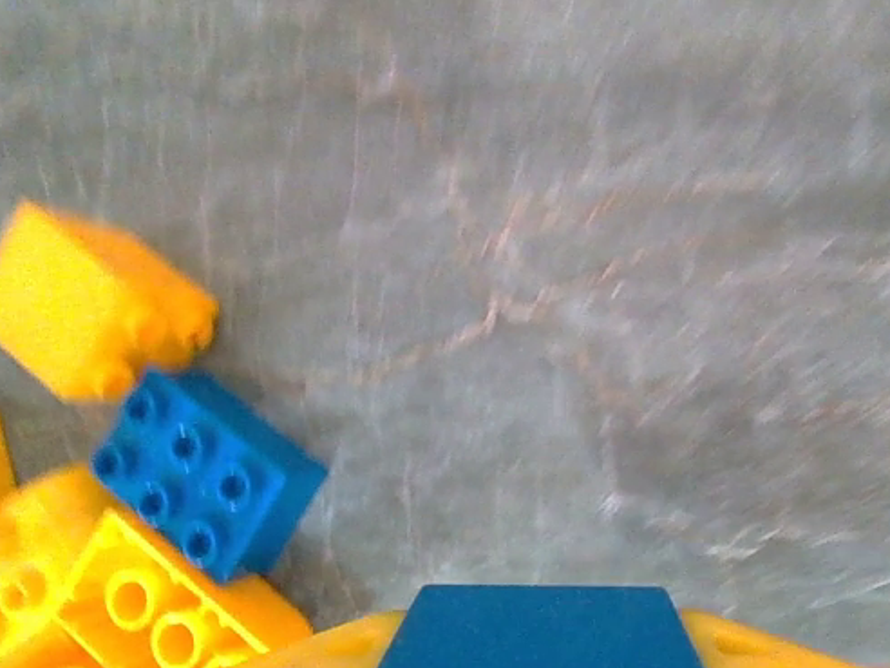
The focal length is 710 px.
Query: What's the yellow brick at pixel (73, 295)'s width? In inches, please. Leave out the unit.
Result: 1.9
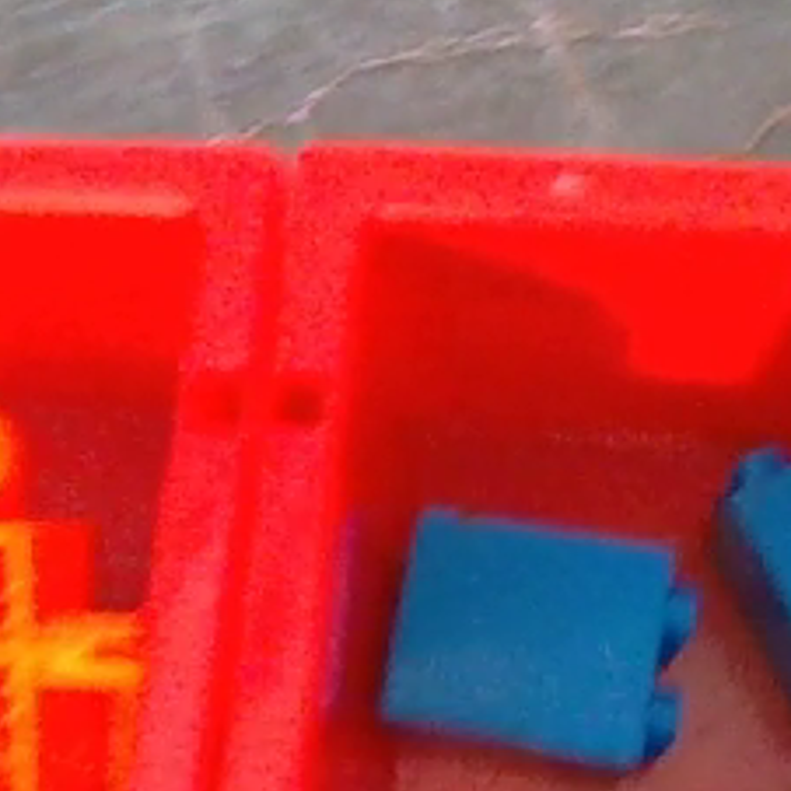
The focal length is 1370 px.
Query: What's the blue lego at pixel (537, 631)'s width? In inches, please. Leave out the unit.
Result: 1.6
